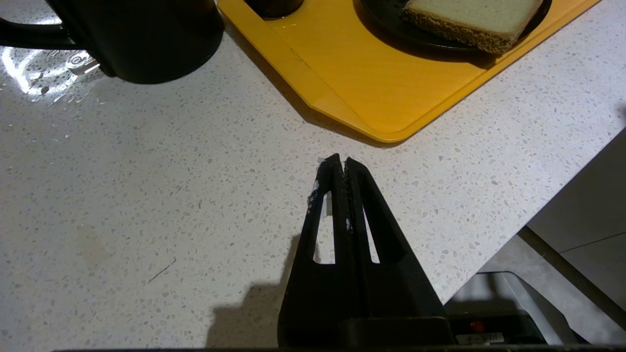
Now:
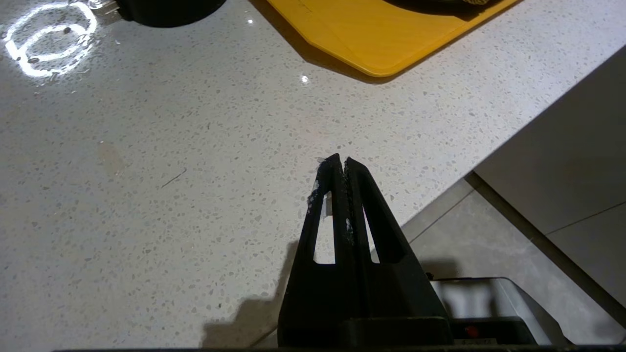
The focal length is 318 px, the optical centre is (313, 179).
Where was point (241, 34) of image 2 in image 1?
[234, 90]
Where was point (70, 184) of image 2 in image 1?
[46, 279]
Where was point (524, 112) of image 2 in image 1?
[553, 179]
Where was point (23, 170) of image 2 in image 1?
out of view
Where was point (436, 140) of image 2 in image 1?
[456, 216]
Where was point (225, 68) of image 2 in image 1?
[217, 132]
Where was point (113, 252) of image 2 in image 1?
out of view
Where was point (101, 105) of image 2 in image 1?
[81, 181]
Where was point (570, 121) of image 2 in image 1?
hidden
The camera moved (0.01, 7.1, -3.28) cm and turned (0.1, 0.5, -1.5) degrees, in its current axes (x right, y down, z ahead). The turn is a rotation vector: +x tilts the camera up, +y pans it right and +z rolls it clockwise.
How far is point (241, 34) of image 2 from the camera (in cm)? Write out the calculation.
Match in image 1: (234, 90)
Lens distortion: small
Without the rotation = (234, 90) rotated by (-0.1, -0.5, 1.5) degrees = (233, 88)
Disparity in y = 88 - 34 = 54 px
Pixels from centre = 88 - 179 = -91 px
Depth = (focal length * move down - pixels from centre * move ahead) / disparity = (318 * 7.1 - (-91) * (-3.28)) / 54 = (2257.8 - 298.48) / 54 = 1959.32 / 54 = 36.3 cm
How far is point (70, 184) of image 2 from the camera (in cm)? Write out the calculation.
Match in image 1: (46, 279)
Lens distortion: small
Without the rotation = (46, 279) rotated by (-0.1, -0.5, 1.5) degrees = (39, 273)
Disparity in y = 273 - 184 = 89 px
Pixels from centre = 273 - 179 = 94 px
Depth = (focal length * move down - pixels from centre * move ahead) / disparity = (318 * 7.1 - 94 * (-3.28)) / 89 = (2257.8 - (-308.32)) / 89 = 2566.12 / 89 = 28.8 cm
